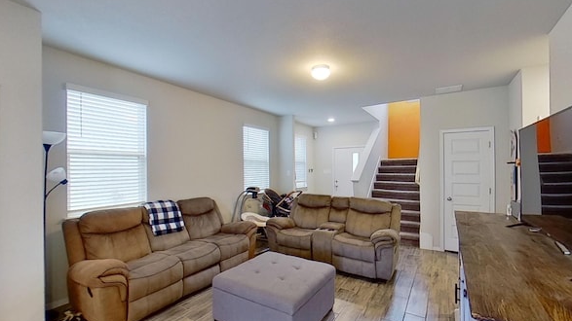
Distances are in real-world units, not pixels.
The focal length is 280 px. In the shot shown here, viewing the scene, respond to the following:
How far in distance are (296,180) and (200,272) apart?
15.1 feet

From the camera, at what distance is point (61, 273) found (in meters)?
2.73

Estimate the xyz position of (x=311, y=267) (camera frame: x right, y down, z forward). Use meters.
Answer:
(0.24, 1.03, 2.62)

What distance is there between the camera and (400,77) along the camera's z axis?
372cm

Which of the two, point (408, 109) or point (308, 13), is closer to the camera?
point (308, 13)

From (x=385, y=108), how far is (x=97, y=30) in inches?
265

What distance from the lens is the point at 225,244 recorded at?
135 inches

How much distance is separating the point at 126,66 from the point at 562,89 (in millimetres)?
4268

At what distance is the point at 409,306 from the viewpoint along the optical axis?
2803 millimetres

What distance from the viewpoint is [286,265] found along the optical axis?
269 cm

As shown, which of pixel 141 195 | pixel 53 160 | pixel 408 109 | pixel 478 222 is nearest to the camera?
pixel 478 222

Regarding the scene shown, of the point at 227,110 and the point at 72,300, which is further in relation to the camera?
the point at 227,110

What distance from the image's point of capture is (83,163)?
9.64 feet

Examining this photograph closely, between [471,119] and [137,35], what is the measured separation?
15.3ft

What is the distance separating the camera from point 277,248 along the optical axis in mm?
4199

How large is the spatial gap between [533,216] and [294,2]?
6.76ft

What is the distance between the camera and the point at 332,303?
266 centimetres

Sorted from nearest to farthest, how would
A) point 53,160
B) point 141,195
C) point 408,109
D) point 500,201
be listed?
point 53,160 < point 141,195 < point 500,201 < point 408,109

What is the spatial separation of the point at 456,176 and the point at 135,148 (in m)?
4.80

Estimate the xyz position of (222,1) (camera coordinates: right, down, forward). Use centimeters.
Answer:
(-46, -114, 198)

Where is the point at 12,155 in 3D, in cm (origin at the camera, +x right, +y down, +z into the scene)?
(-200, -4, 194)

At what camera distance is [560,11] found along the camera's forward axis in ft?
7.23

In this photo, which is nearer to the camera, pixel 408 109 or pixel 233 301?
pixel 233 301
